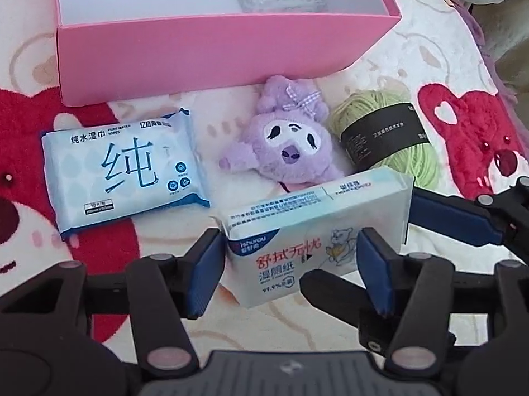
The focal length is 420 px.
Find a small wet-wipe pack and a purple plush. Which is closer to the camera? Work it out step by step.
Small wet-wipe pack: pixel (112, 172), depth ≈ 29.1 cm
Purple plush: pixel (283, 142), depth ≈ 34.5 cm
Compare the depths: 29.1 < 34.5
Answer: small wet-wipe pack
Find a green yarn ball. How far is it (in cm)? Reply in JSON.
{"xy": [419, 160], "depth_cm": 35.0}
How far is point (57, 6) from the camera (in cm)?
21.7
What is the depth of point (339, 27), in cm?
33.7
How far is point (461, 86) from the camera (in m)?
0.530
